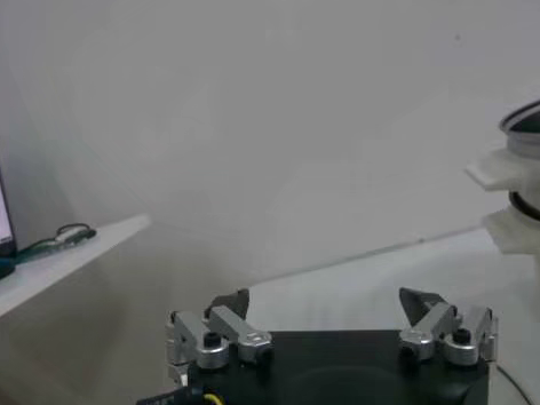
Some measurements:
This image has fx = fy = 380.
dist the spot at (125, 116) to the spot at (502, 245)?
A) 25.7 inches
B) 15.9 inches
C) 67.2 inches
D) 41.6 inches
A
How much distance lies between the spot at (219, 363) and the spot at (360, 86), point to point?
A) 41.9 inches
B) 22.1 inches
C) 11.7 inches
B
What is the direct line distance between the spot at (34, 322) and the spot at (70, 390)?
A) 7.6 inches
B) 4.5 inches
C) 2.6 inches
A
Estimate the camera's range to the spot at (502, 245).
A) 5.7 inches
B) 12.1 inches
B
